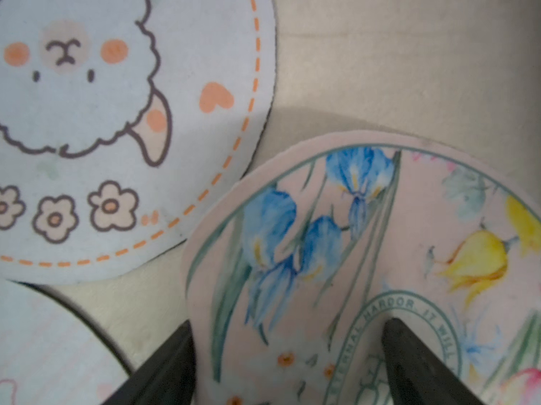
(1) Need depth of the surface at column 328, row 216 from the camera. In m, please. Leave out the unit.
Solution: 0.084
(2) The surface at column 458, row 316 closer than 0.05 metres to the lens?
Solution: no
(3) Quick one: the surface at column 147, row 316 or the surface at column 355, row 216, which is farther out from the camera?
Solution: surface at column 147, row 316
(4) Depth to the surface at column 204, row 161, please. In m, please. Leave out the unit.
Solution: 0.104
